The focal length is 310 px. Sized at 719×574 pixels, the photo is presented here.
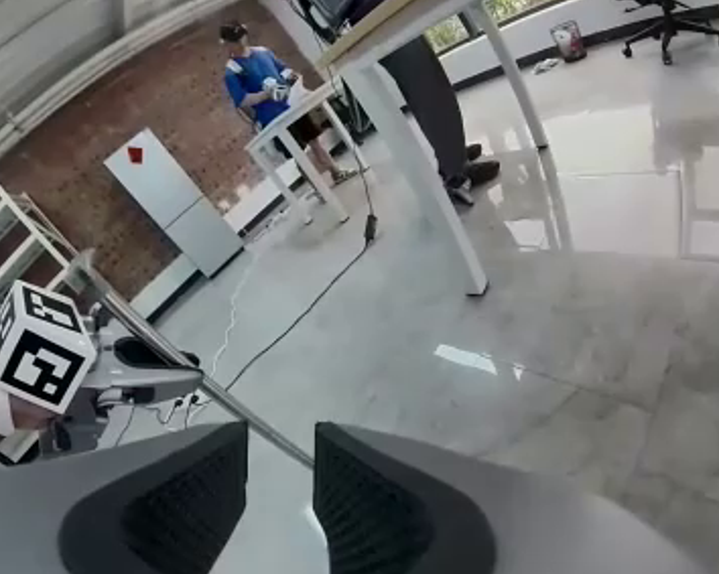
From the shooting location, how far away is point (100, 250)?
2.544 metres

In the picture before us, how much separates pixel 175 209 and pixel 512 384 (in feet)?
9.749

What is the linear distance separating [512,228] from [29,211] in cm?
371.4

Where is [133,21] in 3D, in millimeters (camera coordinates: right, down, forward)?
(-2414, -3125, 2193)

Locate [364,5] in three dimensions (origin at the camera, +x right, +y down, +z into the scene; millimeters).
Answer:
(69, -962, 842)

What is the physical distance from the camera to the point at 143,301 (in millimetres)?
2786

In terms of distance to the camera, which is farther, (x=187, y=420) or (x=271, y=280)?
(x=271, y=280)

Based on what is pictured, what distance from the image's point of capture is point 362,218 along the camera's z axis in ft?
4.511

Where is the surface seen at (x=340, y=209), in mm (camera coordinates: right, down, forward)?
(-90, -388, 1520)

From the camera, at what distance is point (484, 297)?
693mm

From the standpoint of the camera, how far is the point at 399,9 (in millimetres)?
345

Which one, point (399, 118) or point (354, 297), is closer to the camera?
point (399, 118)

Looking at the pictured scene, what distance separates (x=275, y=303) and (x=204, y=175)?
8.985 ft

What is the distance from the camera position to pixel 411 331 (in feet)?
2.442

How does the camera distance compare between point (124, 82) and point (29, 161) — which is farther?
point (124, 82)

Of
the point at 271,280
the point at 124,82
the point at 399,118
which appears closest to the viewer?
the point at 399,118

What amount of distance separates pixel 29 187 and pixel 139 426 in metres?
3.049

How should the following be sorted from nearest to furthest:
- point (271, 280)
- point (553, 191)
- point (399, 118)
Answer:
point (399, 118) < point (553, 191) < point (271, 280)

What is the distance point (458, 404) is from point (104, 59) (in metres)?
4.118

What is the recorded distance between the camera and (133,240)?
2756mm

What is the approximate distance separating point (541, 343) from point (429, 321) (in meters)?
0.256

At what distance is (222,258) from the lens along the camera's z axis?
2.874m

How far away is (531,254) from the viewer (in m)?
0.696
